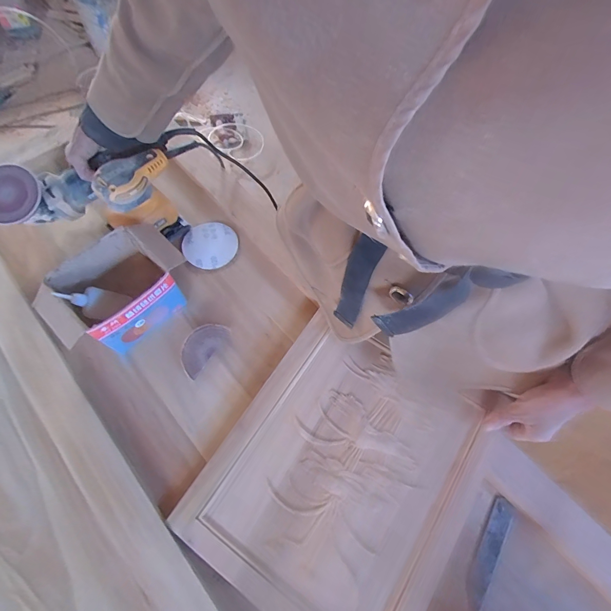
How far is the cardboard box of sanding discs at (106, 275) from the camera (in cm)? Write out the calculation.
Endpoints: (57, 339), (176, 247)
Real size ≈ 22.4 cm
Apparent size = √((176 − 57)² + (339 − 247)²) = 150 px
Focal length ≈ 340 px
Distance = focal length × real size / apparent size = 340 × 22.4 / 150 = 50.8 cm
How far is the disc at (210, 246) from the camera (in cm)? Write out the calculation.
Endpoints: (181, 246), (239, 246)
Real size ≈ 10.3 cm
Apparent size = 239 − 181 = 58 px
Distance = focal length × real size / apparent size = 340 × 10.3 / 58 = 60.4 cm
